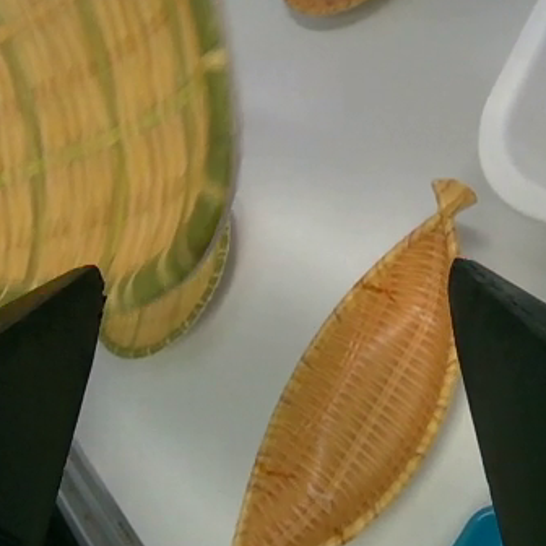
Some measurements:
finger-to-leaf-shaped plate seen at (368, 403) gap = 28.1 cm
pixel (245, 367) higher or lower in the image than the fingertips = lower
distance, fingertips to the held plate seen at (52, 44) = 13.4 cm
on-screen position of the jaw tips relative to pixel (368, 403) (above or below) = above
